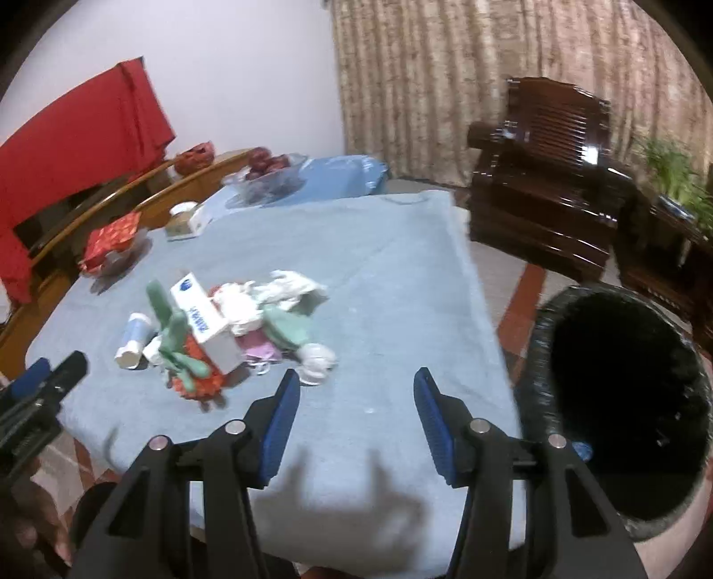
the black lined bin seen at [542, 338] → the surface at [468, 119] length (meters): 2.12
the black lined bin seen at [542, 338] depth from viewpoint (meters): 0.23
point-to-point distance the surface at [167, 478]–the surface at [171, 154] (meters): 1.97
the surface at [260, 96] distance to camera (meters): 1.56
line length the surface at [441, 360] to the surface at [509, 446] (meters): 0.21
